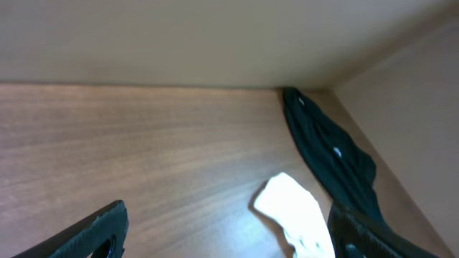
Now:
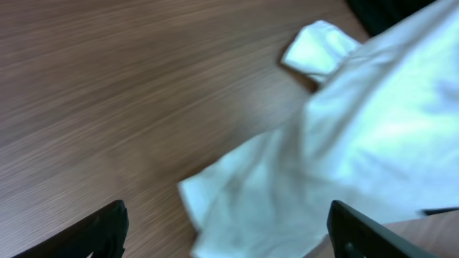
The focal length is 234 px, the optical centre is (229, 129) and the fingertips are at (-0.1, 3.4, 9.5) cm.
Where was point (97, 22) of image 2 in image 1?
[114, 168]
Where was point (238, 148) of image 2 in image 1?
out of view
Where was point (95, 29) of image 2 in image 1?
[111, 173]
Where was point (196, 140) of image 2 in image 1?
out of view
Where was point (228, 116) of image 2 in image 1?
[205, 257]
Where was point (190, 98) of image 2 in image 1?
[176, 238]
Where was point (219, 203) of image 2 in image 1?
out of view
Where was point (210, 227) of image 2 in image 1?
out of view
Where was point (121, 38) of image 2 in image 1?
[130, 181]
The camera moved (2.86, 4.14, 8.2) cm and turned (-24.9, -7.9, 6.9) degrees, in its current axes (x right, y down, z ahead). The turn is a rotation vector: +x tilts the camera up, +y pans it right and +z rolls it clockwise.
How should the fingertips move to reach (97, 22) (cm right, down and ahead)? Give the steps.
Same point in image 1: (114, 168)
Lens distortion: small
With the camera's turn undone = (114, 168) rotated by (24.9, 7.9, -6.9) degrees = (150, 77)
Disparity in y = 77 - 22 = 55 px
Pixels from centre = 77 - 129 = -52 px
Depth = (focal length * move down - pixels from centre * move ahead) / disparity = (234 * 4.14 - (-52) * 8.2) / 55 = (968.76 - (-426.4)) / 55 = 1395.16 / 55 = 25.4 cm
Right of the camera ≈ -14.6 cm
Down from the camera ≈ -11.8 cm
Offset = (right, down, depth) - fingertips = (-14.6, -11.8, 25.4) - (-0.1, 3.4, 9.5) = (-14.5, -15.2, 15.9) cm
Between the fingers? no
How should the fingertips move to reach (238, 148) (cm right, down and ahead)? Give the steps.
Same point in image 1: out of view, so can't triangulate
Depth ≈ 25.7 cm
Right of the camera = (x - centre x) * depth / focal length = (238 - 229) * 25.7 / 234 = 1.0 cm
Down from the camera = (y - centre y) * depth / focal length = (148 - 129) * 25.7 / 234 = 2.1 cm
Offset = (right, down, depth) - fingertips = (1.0, 2.1, 25.7) - (-0.1, 3.4, 9.5) = (1.1, -1.3, 16.2) cm
Between the fingers? no
